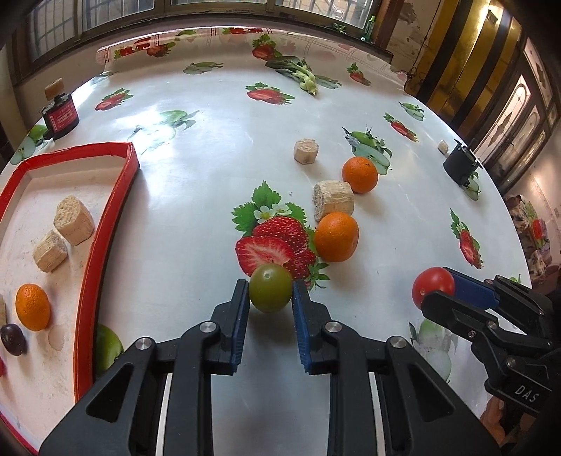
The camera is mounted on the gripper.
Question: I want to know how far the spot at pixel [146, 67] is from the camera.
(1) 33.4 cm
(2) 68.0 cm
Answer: (1)

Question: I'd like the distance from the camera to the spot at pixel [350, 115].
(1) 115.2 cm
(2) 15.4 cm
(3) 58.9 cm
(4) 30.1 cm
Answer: (4)

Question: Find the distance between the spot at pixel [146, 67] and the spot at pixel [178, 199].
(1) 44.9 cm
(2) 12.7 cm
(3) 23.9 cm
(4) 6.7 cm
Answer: (1)

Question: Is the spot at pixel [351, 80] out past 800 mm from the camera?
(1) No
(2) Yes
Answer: (1)

